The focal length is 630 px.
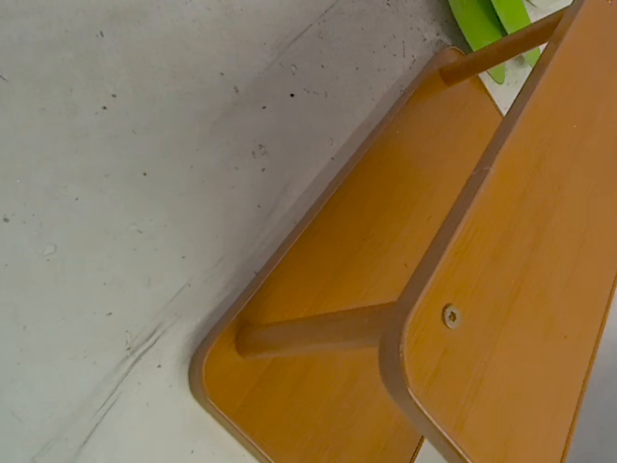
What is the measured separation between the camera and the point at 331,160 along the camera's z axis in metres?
0.387

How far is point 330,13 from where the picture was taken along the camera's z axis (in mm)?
405

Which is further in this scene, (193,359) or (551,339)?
(193,359)

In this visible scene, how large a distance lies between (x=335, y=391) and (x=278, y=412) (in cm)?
3.5

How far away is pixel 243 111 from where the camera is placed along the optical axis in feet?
1.175

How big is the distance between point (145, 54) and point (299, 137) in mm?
91

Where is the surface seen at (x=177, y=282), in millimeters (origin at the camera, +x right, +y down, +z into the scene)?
(-57, 22, 322)

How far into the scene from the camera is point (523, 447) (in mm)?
226

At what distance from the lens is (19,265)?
289 mm

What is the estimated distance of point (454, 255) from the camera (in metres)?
0.222

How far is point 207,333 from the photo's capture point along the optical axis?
0.326 metres

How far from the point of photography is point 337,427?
34.7 centimetres

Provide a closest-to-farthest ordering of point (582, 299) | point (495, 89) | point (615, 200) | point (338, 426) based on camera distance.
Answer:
point (582, 299) < point (615, 200) < point (338, 426) < point (495, 89)

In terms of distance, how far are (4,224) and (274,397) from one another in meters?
0.136

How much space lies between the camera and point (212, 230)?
1.103ft

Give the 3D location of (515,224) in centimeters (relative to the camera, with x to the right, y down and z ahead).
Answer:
(8.3, -0.2, 24.4)

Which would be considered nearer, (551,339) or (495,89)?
(551,339)

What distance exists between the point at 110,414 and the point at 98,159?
0.104 metres

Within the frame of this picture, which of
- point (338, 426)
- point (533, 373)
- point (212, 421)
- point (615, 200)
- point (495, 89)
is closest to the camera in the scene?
point (533, 373)

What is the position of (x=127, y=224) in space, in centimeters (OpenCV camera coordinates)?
(-7.7, -0.4, 31.5)

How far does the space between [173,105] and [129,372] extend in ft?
0.395

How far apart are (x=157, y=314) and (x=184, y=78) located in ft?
0.366

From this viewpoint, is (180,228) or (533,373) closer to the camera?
(533,373)
